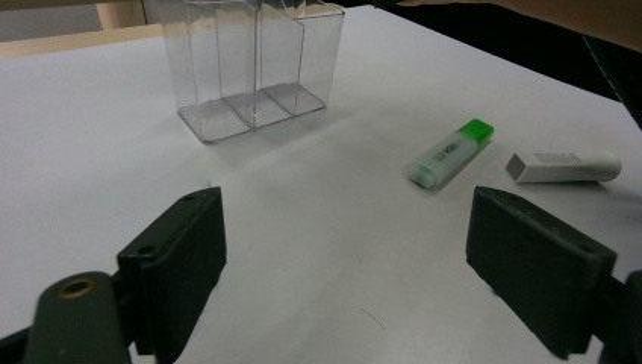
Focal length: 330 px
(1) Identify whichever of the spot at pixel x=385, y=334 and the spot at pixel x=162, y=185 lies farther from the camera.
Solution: the spot at pixel x=162, y=185
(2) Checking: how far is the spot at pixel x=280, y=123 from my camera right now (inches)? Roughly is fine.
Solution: approximately 11in
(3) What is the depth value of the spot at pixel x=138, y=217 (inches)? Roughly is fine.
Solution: approximately 8in
